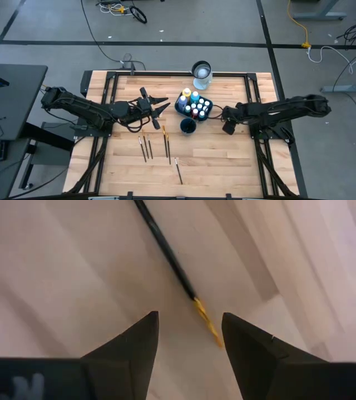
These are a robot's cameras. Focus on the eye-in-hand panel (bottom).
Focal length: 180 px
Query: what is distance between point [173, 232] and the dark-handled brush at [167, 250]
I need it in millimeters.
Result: 11 millimeters
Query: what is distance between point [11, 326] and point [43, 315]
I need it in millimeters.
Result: 20 millimeters
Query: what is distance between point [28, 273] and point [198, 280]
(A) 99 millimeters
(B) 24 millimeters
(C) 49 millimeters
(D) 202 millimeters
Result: A
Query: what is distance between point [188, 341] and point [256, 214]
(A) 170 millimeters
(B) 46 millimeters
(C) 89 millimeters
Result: C
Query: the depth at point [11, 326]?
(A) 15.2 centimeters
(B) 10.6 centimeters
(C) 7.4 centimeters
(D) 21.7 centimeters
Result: B
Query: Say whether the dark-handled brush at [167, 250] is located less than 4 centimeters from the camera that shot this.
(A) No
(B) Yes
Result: A
